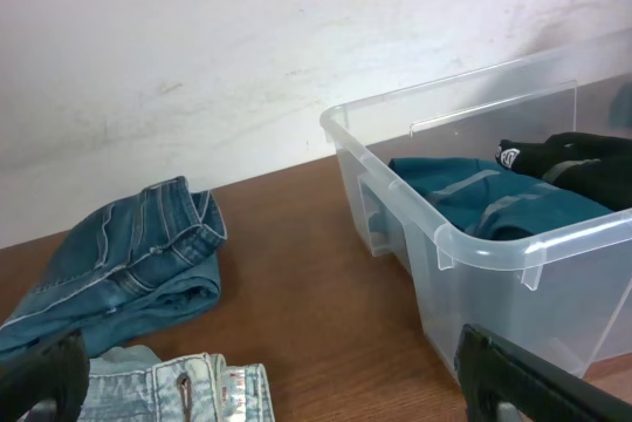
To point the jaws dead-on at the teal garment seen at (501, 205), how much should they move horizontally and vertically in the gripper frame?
Right 166 mm, down 45 mm

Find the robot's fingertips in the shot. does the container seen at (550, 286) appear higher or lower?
Higher

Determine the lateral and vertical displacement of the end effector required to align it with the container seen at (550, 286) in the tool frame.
Right 134 mm, down 41 mm

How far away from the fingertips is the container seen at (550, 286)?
161 mm

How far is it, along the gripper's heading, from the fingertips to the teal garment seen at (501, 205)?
179 mm

